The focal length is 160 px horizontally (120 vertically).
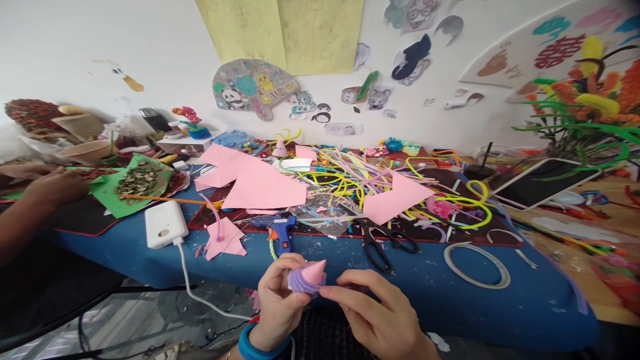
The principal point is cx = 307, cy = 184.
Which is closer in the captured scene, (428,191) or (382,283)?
(382,283)

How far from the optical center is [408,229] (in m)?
0.336

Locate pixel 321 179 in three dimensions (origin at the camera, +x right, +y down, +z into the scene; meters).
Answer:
(0.041, -0.019, 0.480)

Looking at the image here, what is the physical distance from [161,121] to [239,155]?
46.6 centimetres

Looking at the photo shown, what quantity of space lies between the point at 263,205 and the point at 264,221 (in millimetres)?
66

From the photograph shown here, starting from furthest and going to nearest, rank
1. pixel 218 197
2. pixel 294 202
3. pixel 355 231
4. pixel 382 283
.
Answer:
1. pixel 218 197
2. pixel 294 202
3. pixel 355 231
4. pixel 382 283

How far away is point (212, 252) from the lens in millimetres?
326

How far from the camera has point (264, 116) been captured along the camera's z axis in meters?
0.607

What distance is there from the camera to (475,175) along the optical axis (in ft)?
1.658

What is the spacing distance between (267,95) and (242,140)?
0.775 feet

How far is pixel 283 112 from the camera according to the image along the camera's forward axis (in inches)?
23.18

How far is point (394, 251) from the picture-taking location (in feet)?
0.997

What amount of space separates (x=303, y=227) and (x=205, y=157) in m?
0.501

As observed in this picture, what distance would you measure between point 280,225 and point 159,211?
318mm

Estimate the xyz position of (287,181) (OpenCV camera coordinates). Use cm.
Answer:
(-5.8, -1.1, 45.7)

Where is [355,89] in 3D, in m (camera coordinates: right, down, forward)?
(0.145, -0.382, 0.483)

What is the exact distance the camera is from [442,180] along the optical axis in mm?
459

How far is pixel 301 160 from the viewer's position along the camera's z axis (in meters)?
0.540

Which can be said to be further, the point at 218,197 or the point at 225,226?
the point at 218,197

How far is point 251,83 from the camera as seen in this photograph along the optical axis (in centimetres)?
51.4

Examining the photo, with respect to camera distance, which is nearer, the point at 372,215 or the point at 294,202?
the point at 372,215

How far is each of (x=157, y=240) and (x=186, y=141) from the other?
54.9 centimetres

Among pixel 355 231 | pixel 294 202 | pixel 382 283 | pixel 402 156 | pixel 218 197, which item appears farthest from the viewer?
pixel 402 156
